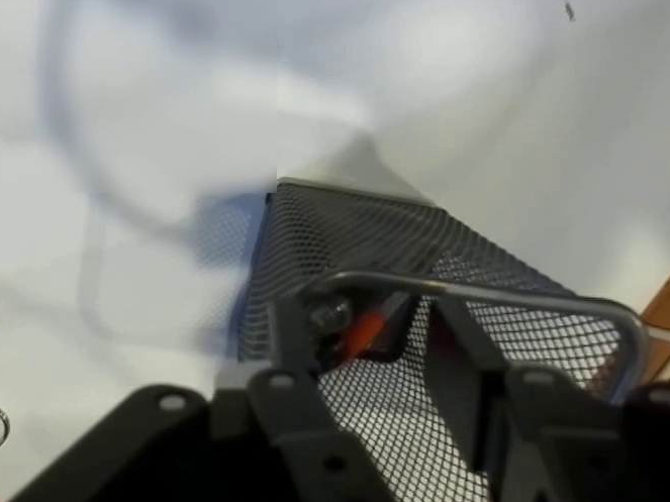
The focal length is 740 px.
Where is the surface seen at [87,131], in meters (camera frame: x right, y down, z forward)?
(-0.087, -0.042, 0.252)

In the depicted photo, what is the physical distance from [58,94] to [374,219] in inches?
4.55

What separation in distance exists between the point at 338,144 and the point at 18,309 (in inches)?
5.40

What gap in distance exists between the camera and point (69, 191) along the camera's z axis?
0.849ft

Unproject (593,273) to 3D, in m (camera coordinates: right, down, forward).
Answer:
(0.105, 0.009, 0.322)

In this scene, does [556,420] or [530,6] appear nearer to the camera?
[556,420]

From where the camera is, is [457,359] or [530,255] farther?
[530,255]

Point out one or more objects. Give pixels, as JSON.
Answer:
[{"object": "slim red pen", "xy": [365, 332]}]

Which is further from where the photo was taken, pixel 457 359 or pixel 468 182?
pixel 468 182

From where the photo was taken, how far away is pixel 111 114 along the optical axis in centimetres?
25.1

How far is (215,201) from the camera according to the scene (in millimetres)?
273

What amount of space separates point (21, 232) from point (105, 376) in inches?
2.77

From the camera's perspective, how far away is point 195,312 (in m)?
0.29

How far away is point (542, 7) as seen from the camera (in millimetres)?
272

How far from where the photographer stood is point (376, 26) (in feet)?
0.86

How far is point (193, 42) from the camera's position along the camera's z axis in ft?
0.82

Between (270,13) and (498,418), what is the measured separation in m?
0.17

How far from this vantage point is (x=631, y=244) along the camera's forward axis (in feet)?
1.05
